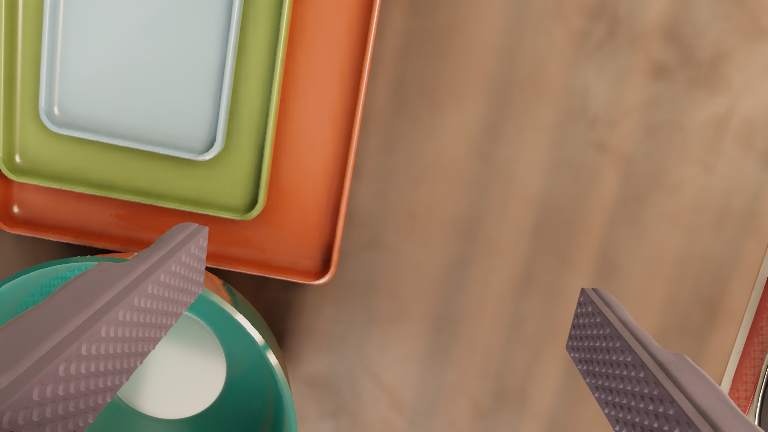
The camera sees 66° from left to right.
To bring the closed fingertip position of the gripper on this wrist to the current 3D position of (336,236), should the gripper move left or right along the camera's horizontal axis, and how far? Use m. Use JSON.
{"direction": "left", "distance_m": 0.024}

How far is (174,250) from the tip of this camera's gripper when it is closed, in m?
0.073

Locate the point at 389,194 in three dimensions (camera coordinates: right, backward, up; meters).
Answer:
(0.003, -0.281, 0.010)

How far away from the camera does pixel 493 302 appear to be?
294 millimetres

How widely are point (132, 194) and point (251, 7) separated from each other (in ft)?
0.325

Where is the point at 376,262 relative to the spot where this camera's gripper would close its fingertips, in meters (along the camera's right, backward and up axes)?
(-0.006, -0.083, 0.003)

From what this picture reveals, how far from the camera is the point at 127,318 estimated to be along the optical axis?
0.142m

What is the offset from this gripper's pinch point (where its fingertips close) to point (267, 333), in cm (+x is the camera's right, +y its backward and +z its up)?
(-5.2, -4.5, -2.5)

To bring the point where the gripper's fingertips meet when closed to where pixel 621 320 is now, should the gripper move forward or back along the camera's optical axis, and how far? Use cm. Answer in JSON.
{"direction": "back", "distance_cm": 2.8}

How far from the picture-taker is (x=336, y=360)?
0.303 metres

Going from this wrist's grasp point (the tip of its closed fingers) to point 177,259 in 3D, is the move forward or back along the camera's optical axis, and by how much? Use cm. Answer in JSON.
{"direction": "back", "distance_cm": 3.3}

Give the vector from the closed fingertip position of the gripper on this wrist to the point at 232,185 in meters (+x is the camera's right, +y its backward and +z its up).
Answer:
(-0.072, -0.067, 0.039)

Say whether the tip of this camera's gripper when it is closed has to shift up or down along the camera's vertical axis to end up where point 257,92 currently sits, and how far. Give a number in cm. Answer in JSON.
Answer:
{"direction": "up", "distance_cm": 8.0}

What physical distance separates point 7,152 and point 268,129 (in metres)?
0.119

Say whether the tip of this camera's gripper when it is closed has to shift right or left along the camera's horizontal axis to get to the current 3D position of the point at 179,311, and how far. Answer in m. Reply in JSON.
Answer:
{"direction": "left", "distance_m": 0.065}

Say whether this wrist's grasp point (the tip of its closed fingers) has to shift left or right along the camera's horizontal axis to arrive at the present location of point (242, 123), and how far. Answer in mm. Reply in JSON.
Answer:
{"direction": "left", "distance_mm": 66}

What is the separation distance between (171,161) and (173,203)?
0.020 meters

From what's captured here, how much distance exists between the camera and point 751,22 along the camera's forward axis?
259mm

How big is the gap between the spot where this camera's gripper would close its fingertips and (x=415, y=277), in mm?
86

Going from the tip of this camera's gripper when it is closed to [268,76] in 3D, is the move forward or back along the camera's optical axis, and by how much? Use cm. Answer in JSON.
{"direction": "forward", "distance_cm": 5.5}
